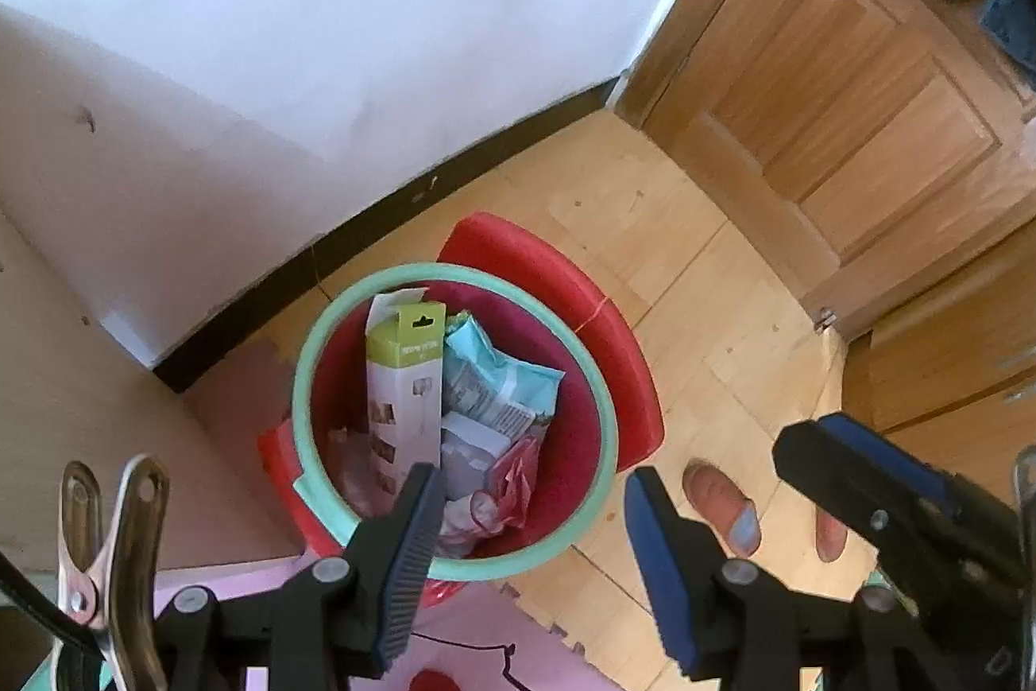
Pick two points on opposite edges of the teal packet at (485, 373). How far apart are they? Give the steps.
True size ≈ 10.7 cm
Opposite edges: (443, 355), (555, 404)
Apparent size = √((555 - 443)² + (404 - 355)²) = 122 px
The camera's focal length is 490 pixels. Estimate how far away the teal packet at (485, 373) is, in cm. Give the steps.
Distance from the camera = focal length × true size / apparent size = 490 × 10.7 / 122 = 43.0 cm
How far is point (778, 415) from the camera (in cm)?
113.2
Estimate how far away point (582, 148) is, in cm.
124.5
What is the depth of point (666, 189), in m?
1.288
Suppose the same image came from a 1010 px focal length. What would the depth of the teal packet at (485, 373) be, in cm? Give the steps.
Distance from the camera = focal length × true size / apparent size = 1010 × 10.7 / 122 = 88.6 cm
